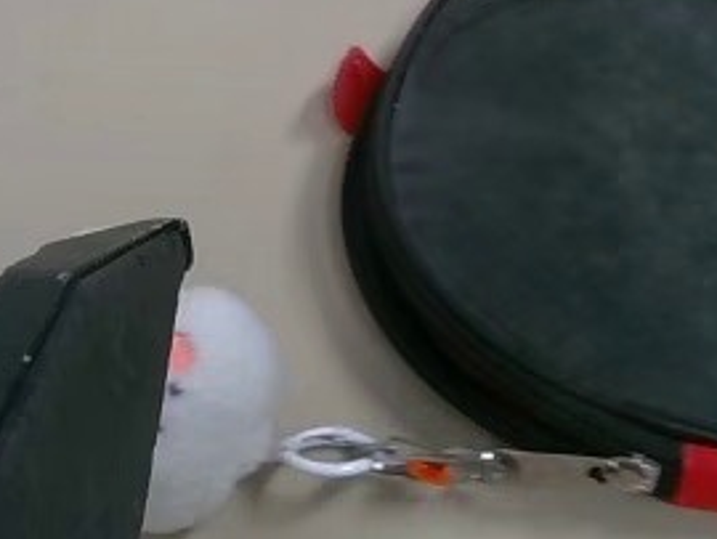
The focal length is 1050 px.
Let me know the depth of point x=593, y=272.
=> The range from the camera to point x=593, y=272 is 23.3 cm.
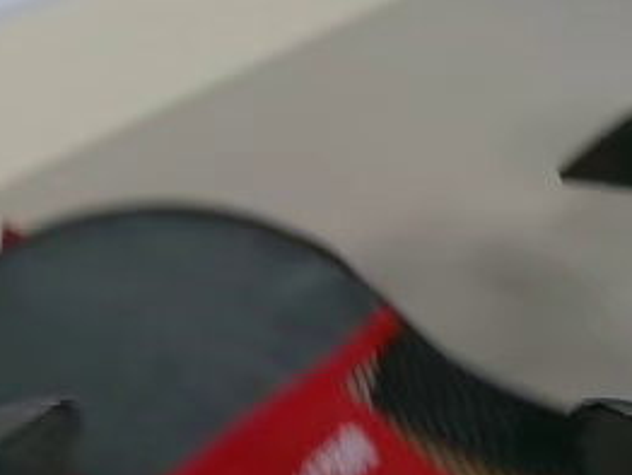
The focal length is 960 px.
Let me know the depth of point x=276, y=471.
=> The range from the camera to point x=276, y=471 is 29.3 cm.
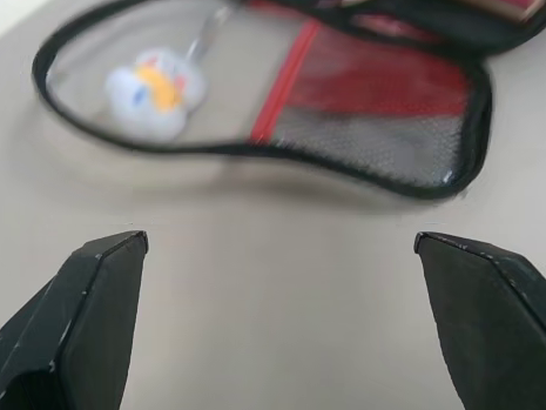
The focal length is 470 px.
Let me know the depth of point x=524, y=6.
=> The range from the camera to point x=524, y=6 is 26.1 cm.
